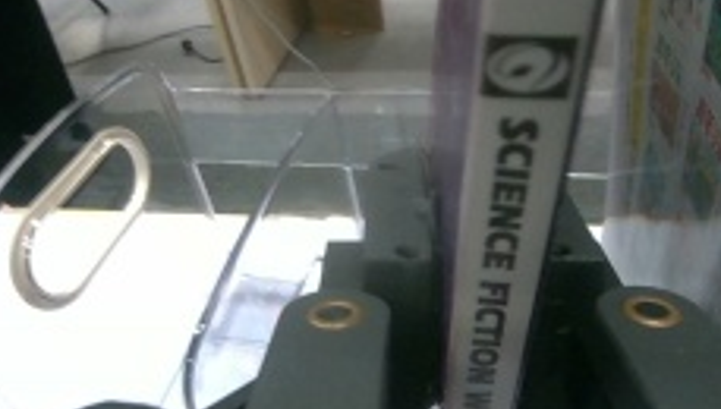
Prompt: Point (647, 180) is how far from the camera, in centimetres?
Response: 20.1cm

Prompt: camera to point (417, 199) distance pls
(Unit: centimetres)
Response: 9.2cm

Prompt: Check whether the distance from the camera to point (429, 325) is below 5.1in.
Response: yes

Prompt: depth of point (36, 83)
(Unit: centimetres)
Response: 145.6cm

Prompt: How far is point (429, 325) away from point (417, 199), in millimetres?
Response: 19mm

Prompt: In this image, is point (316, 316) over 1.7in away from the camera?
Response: yes

